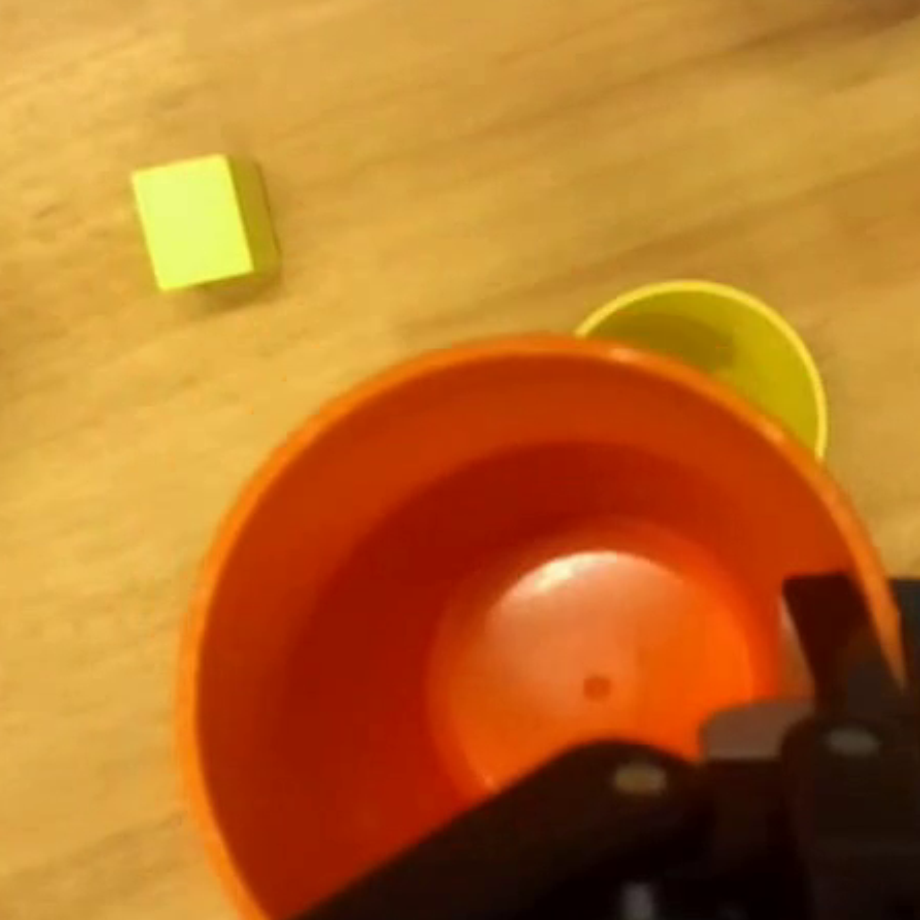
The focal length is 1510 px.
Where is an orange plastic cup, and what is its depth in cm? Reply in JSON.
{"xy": [514, 541], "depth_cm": 22.1}
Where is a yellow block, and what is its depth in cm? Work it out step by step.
Position in the image: (203, 205)
Edge pixels: (146, 233), (267, 207)
Span in the image = √((267 − 146)² + (233 − 207)²) = 124 px
Physical span ≈ 3.6 cm
Distance from the camera = focal length × physical span ÷ span in the image = 1510 × 3.6 ÷ 124 = 43.8 cm
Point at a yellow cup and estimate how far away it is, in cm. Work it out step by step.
Position in the image: (708, 324)
Edge pixels: (625, 293), (826, 398)
Span in the image = √((826 − 625)² + (398 − 293)²) = 227 px
Physical span ≈ 6.2 cm
Distance from the camera = focal length × physical span ÷ span in the image = 1510 × 6.2 ÷ 227 = 41.2 cm
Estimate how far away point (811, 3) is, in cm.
47.1
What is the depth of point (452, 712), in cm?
22.5
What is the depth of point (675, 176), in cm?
47.6
